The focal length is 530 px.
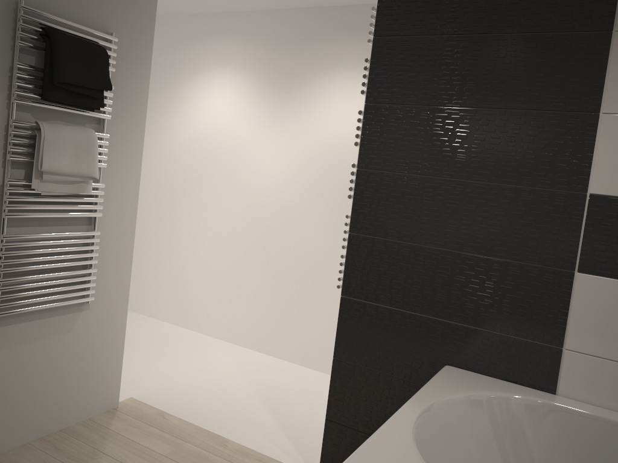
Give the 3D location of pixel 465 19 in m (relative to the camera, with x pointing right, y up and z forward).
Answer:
(0.61, 0.75, 2.07)

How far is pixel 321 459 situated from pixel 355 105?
221 centimetres

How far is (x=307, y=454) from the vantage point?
8.61ft

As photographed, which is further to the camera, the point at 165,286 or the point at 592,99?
the point at 165,286

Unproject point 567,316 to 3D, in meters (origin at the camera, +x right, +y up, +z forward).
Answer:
(0.92, -0.37, 1.91)

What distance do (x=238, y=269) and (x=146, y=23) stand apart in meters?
1.99

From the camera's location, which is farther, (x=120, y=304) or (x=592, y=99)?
(x=120, y=304)

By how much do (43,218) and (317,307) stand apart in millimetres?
1974

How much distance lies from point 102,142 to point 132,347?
72.6 inches

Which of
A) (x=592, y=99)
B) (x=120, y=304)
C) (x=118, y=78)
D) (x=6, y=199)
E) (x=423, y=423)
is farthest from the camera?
(x=120, y=304)

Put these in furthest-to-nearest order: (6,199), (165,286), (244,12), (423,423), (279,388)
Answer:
(165,286) → (244,12) → (279,388) → (6,199) → (423,423)

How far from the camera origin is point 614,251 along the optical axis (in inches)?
72.2

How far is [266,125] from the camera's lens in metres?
3.96

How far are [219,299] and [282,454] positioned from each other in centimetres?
175

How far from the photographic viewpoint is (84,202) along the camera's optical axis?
251cm

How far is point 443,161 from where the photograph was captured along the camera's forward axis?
6.95ft

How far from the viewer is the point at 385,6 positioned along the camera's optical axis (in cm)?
223

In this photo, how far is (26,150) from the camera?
2.18 m

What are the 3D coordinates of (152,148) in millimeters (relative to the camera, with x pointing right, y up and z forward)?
(-1319, 553, 4521)

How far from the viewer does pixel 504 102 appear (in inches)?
79.0

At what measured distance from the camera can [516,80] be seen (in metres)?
1.99

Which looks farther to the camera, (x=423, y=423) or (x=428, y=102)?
(x=428, y=102)

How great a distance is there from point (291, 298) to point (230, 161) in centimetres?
115
